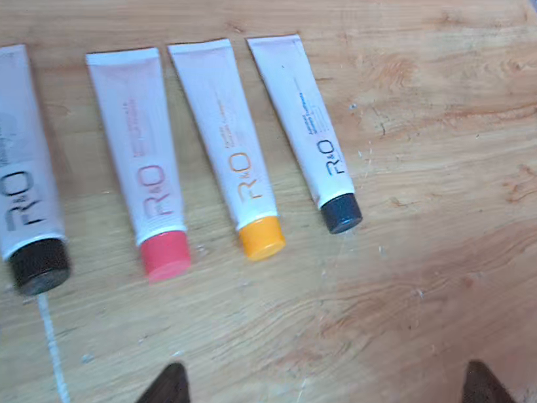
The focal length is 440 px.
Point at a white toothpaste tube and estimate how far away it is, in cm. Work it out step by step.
Position in the image: (283, 63)
Edge pixels: (272, 37), (350, 228)
Size in pixels = sqrt((350 - 272)^2 + (228 - 37)^2) = 206 px
Actual size: about 17.1 cm
Distance = focal length * actual size / size in pixels = 440 * 17.1 / 206 = 36.5 cm
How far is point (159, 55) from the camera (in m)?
0.346
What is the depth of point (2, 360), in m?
0.236
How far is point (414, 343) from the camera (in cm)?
32.3
